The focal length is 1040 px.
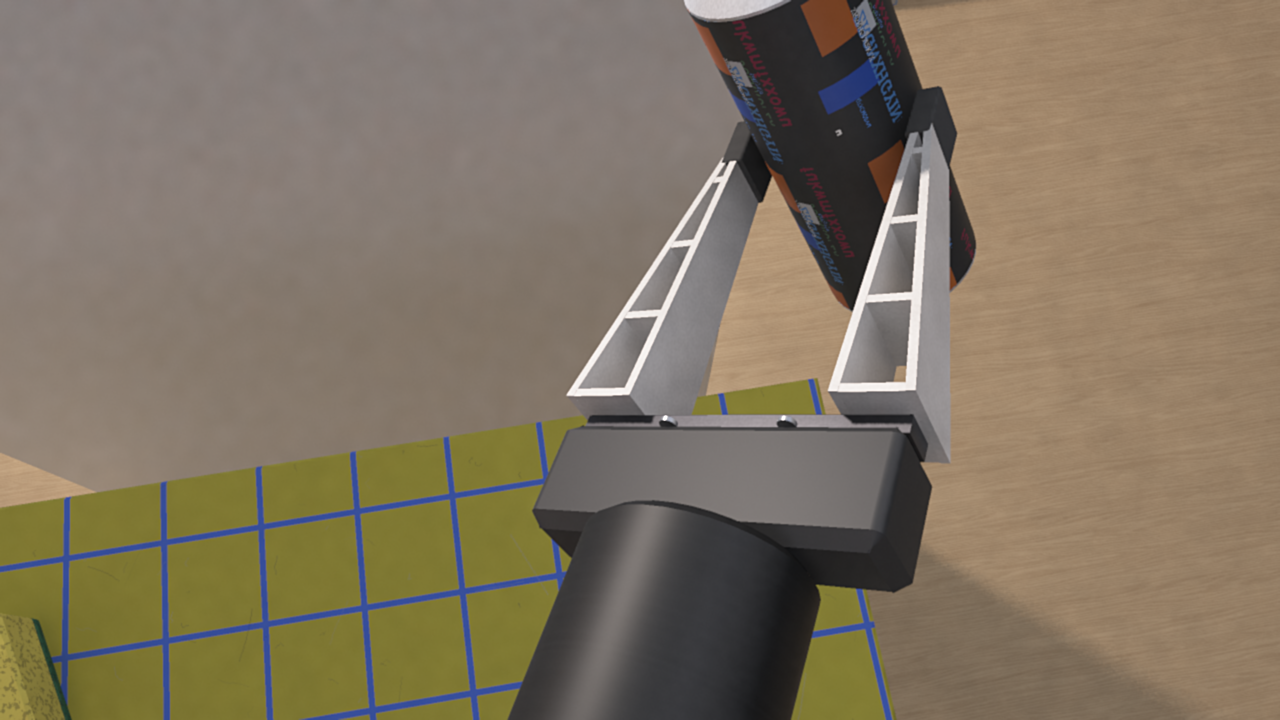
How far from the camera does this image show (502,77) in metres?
0.615

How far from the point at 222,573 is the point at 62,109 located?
0.273m

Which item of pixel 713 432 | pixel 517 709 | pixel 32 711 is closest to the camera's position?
pixel 517 709

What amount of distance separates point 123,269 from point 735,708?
69.5 centimetres

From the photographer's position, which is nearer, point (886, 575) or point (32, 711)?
point (886, 575)

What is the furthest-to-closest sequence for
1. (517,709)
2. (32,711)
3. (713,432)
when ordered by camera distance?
(32,711) > (713,432) > (517,709)

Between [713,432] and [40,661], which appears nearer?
[713,432]

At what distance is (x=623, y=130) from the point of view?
0.693 meters

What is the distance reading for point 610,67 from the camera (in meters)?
0.624

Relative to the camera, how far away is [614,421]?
0.935 feet

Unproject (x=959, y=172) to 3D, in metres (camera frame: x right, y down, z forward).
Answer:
(0.486, -0.285, 1.576)

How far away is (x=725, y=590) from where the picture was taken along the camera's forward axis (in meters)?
0.216

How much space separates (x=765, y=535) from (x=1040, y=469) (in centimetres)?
131.3

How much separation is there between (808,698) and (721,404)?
0.169m

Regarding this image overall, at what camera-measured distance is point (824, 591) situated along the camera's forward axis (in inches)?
22.55

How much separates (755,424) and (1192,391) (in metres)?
1.418

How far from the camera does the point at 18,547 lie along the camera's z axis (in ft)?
1.907

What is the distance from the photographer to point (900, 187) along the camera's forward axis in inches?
11.16

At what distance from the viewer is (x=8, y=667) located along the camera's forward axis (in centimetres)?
52.3

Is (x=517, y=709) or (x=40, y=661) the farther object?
(x=40, y=661)

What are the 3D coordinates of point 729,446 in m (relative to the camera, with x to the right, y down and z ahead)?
(0.022, 0.021, 0.251)

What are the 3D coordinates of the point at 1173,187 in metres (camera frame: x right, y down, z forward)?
(0.807, -0.261, 1.567)

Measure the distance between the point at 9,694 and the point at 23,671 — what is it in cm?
1.3
